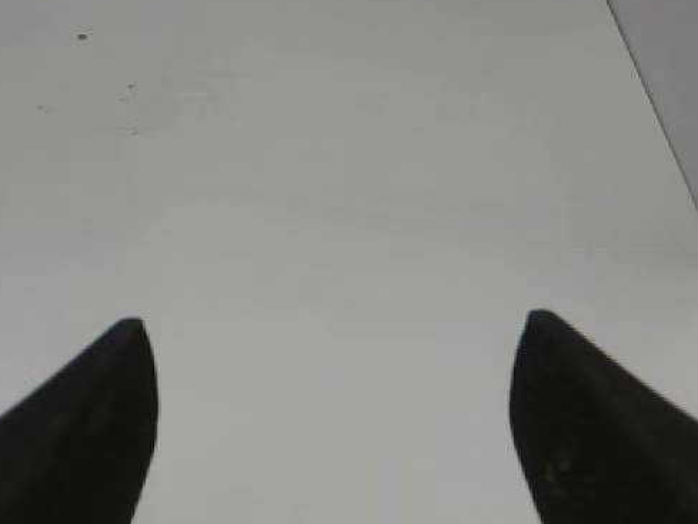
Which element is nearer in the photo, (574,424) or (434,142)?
(574,424)

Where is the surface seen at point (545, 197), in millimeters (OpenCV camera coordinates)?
(122, -40, 435)

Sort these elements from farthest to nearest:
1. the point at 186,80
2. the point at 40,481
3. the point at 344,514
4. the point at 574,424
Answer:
the point at 186,80 → the point at 344,514 → the point at 574,424 → the point at 40,481

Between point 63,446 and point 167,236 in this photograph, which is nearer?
point 63,446

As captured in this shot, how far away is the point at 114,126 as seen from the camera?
41.8 centimetres

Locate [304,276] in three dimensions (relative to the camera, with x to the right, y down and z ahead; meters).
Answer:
(-0.024, 0.008, 0.379)

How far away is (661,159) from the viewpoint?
469mm

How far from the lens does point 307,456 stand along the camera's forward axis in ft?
1.071

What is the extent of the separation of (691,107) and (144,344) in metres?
0.445

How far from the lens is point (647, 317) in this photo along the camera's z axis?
0.396 m

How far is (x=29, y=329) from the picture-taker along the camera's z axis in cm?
34.1

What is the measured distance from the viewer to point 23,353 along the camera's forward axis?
1.096 feet

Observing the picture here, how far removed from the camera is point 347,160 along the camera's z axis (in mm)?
429

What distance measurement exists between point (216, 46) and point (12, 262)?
20.0 centimetres

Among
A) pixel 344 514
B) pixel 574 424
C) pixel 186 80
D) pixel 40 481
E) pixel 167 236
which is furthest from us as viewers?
pixel 186 80

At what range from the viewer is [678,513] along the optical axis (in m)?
0.072

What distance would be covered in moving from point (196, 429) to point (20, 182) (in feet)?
0.574

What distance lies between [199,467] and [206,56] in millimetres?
272

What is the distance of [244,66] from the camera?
0.462 metres

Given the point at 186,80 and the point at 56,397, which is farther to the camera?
the point at 186,80

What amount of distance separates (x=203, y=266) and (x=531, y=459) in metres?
0.281

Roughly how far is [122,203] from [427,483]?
219mm

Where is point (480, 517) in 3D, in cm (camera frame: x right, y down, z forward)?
(5.9, 11.4, 32.3)
